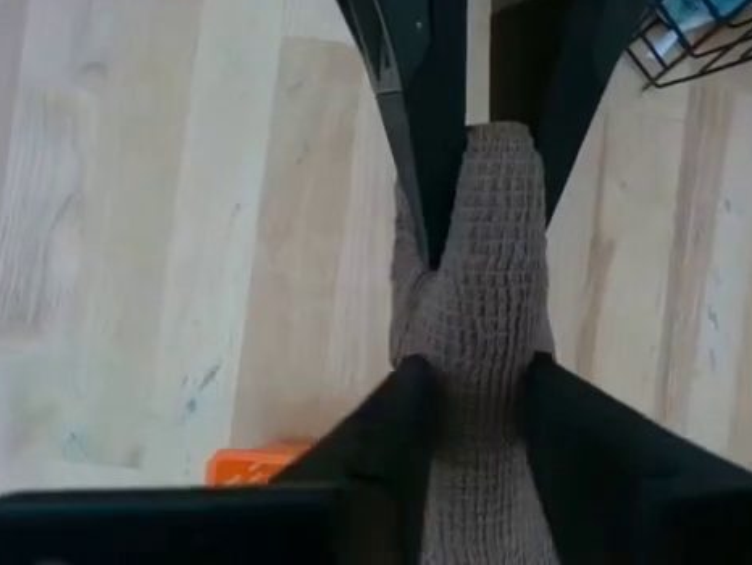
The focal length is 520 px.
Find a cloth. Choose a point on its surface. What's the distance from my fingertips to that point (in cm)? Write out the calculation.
Where the fingertips would meet: pixel (475, 370), depth ≈ 11.0 cm
Cloth: pixel (472, 313), depth ≈ 10.1 cm
Forward = object depth − fingertip depth = 10.1 − 11.0 = -0.9 cm
Right of the fingertips ≈ -0.1 cm
Down from the fingertips ≈ -1.2 cm
Distance = √(forward² + right² + down²) = √((-0.9)² + (-0.1)² + (-1.2)²) = 1.5 cm
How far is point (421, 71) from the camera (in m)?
0.090
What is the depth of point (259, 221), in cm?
29.1
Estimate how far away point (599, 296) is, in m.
0.298
